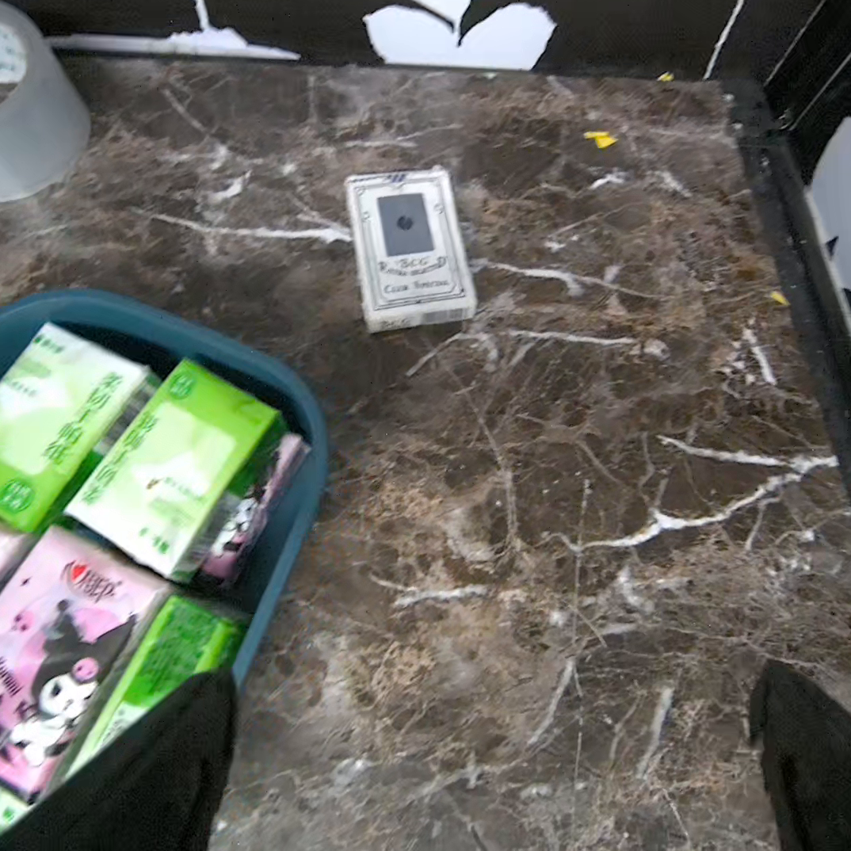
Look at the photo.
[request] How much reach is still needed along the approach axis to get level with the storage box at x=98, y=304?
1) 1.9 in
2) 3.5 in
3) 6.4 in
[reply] 3
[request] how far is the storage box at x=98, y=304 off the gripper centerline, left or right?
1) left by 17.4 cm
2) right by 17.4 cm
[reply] 1
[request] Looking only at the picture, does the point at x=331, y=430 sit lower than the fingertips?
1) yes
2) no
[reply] 2
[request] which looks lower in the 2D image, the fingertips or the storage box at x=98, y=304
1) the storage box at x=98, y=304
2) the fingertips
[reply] 2
